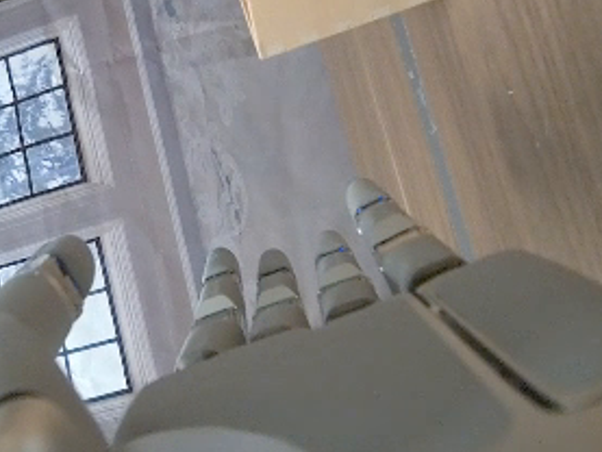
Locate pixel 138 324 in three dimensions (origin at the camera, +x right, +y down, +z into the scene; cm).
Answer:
(-18.9, 10.5, 53.3)

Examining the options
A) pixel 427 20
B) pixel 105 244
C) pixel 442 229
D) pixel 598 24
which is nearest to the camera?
pixel 598 24

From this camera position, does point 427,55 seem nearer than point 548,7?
No

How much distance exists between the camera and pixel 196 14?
553 mm

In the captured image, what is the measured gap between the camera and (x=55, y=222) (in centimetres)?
52.8

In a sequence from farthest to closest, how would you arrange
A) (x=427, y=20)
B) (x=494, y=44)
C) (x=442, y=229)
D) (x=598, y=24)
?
(x=442, y=229)
(x=427, y=20)
(x=494, y=44)
(x=598, y=24)

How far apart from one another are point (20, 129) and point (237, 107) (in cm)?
26.5

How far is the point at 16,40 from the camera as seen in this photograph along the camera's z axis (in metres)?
0.533

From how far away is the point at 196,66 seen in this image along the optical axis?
55.0 cm

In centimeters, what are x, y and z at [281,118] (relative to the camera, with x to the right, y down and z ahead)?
(-2.7, -11.5, 56.1)

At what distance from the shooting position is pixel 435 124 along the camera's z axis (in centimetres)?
29.8

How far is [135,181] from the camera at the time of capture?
1.760ft

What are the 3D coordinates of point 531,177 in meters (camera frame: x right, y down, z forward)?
(0.089, -0.019, 0.217)

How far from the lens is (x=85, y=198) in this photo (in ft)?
1.741

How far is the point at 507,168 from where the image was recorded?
0.233m

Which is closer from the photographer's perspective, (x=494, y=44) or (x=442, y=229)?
(x=494, y=44)

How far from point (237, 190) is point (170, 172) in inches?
3.17

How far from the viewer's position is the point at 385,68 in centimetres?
36.1

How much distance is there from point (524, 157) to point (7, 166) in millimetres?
543

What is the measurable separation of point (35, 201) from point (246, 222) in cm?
25.4

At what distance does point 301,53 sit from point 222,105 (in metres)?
0.107

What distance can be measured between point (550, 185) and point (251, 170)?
0.383 metres

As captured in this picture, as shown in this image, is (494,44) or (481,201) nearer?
(494,44)
